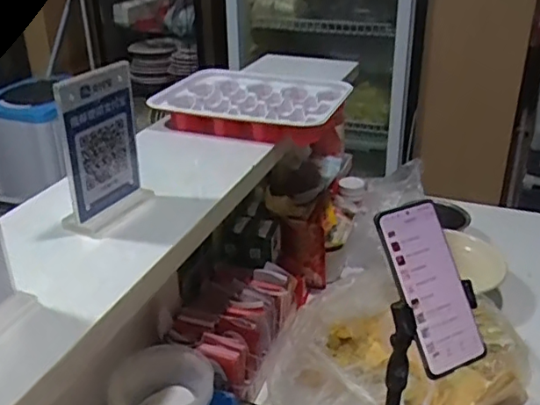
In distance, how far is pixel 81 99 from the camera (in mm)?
563

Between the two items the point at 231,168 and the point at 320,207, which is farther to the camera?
the point at 320,207

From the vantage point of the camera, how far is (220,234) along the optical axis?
92.7cm

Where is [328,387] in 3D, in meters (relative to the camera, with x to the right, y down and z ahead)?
(0.072, 0.226, 0.710)

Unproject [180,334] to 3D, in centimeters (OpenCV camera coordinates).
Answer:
(-12.0, 17.6, 77.9)

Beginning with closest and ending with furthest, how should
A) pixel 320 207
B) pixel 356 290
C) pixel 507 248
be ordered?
1. pixel 356 290
2. pixel 320 207
3. pixel 507 248

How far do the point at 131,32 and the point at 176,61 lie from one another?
0.239 metres

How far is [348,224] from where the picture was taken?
107.6cm

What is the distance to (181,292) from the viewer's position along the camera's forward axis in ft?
2.806

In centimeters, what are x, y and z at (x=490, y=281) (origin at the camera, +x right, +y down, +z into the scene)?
(40.0, 14.4, 105.7)

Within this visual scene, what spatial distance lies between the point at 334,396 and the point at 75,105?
448 millimetres

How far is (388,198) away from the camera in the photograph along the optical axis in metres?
1.195

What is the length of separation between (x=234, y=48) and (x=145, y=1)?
49.0 centimetres

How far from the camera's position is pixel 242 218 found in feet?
3.096

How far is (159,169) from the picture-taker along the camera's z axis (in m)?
0.725

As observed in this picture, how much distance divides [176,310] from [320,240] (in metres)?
0.260

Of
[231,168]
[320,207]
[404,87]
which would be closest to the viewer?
[231,168]

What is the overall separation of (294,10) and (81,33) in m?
0.903

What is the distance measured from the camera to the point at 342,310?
847mm

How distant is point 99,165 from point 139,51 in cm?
186.6

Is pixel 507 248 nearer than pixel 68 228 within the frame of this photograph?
No

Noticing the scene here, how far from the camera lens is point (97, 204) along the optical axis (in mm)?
618

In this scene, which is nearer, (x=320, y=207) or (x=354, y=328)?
(x=354, y=328)
